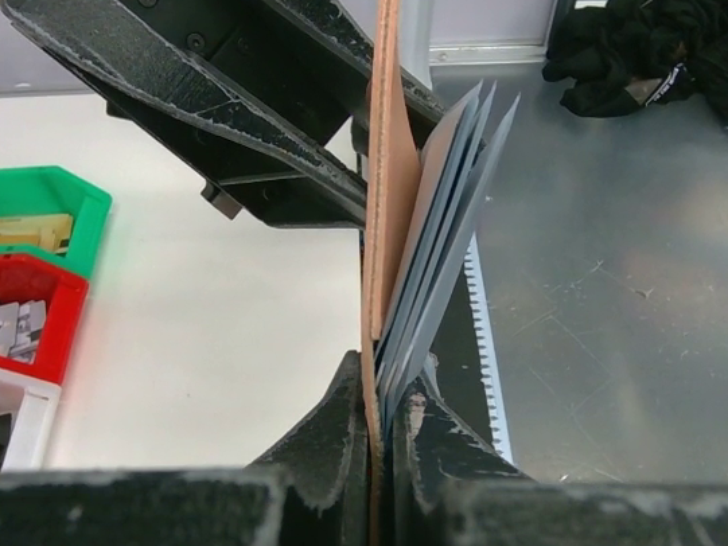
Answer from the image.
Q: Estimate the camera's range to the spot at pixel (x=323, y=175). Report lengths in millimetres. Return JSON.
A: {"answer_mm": 157}
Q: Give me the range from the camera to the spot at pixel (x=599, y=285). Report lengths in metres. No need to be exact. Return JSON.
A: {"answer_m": 0.62}
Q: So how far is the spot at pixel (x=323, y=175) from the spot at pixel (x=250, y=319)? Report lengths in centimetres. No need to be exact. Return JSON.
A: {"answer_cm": 48}
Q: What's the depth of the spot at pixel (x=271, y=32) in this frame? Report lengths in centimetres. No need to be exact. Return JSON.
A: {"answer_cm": 19}
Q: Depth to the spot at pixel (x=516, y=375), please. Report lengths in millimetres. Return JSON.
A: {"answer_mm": 562}
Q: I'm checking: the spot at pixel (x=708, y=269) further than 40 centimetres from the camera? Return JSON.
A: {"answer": true}
